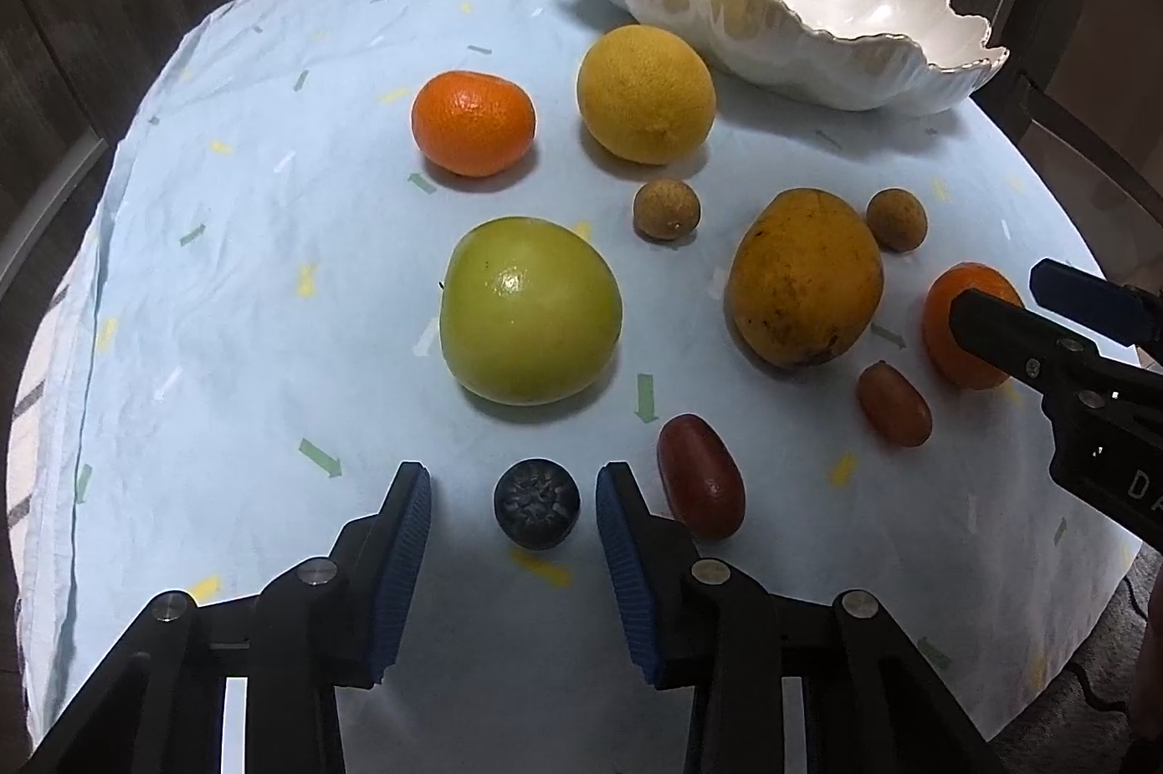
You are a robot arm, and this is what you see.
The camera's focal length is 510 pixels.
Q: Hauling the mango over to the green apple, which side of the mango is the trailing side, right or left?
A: right
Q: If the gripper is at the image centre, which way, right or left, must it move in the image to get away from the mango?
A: left
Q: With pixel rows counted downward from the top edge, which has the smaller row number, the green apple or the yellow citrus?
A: the yellow citrus
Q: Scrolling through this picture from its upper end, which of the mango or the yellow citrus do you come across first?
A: the yellow citrus
